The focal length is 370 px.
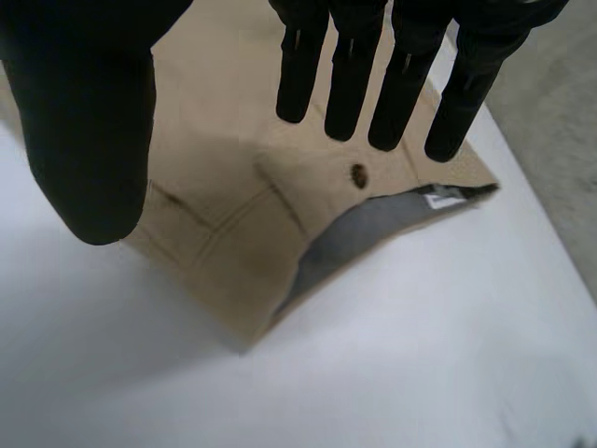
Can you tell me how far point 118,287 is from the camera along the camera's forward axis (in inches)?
6.28

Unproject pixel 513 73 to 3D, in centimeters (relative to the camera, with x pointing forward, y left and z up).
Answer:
(62.1, -37.3, 25.2)

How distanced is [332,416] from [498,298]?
24.1cm

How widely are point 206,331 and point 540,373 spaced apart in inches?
12.82

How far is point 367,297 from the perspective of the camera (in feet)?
0.797

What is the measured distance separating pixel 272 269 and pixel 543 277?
403mm

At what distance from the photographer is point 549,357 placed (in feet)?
1.190

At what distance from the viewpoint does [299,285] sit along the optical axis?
217 millimetres

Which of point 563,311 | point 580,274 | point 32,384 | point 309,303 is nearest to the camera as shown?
point 32,384

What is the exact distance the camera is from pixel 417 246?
305 mm

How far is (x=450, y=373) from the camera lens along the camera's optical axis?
25.9 cm

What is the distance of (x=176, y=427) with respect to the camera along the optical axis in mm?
149

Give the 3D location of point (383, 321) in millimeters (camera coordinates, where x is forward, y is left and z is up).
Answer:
(243, -58, -66)

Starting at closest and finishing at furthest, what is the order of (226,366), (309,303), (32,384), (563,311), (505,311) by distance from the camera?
(32,384), (226,366), (309,303), (505,311), (563,311)

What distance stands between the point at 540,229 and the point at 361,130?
0.369 metres

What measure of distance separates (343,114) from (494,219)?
0.362 metres

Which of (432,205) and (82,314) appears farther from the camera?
(432,205)

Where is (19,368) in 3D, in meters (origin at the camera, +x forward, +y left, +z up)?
(0.130, 0.098, -0.052)

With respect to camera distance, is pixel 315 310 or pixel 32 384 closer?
pixel 32 384

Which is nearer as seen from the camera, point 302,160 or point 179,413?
point 179,413

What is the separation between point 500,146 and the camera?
1.965 feet

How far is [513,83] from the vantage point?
2.039 ft

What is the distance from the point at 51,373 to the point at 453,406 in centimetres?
23.7
